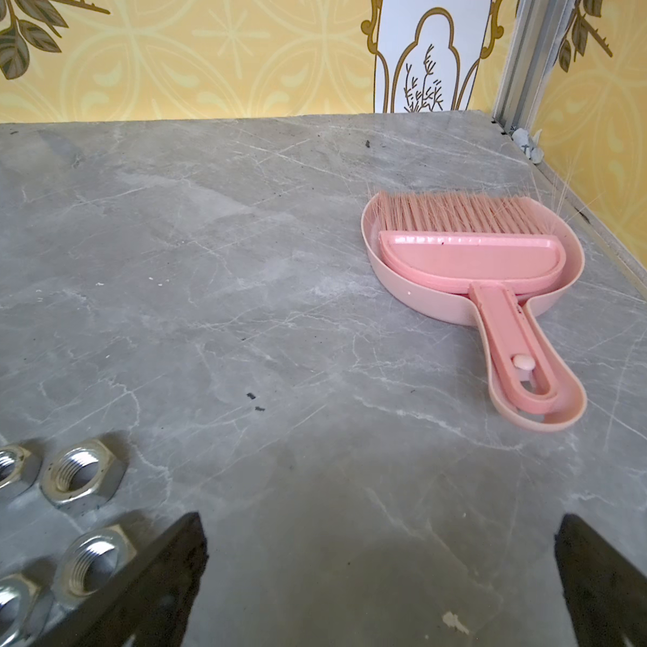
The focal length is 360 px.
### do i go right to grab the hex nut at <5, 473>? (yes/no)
no

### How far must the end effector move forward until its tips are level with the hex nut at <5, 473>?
0.048m

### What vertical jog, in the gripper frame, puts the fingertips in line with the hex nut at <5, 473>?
0.033m down

